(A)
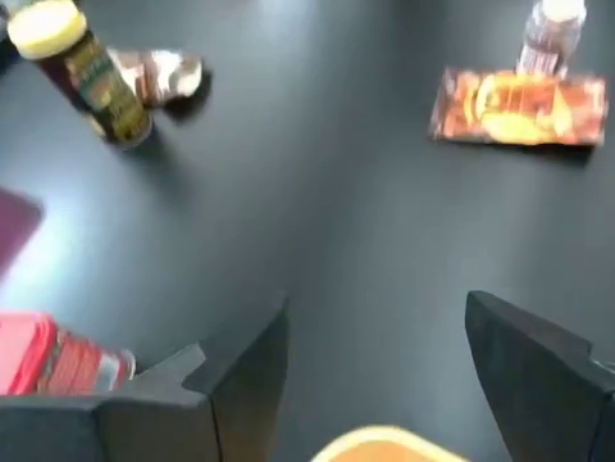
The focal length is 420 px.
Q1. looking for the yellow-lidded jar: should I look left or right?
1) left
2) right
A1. 1)

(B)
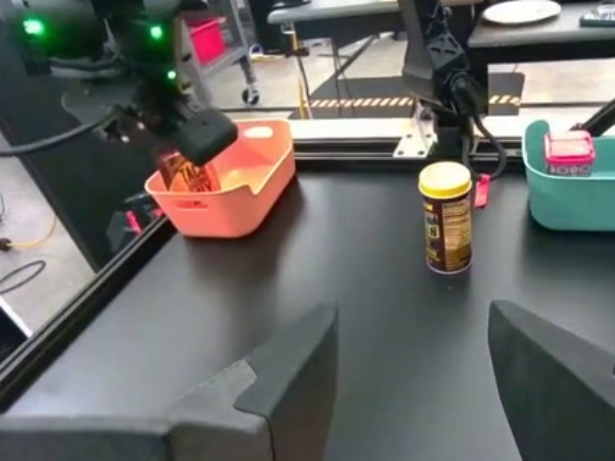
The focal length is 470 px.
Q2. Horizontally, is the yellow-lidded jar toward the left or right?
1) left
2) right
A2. 2)

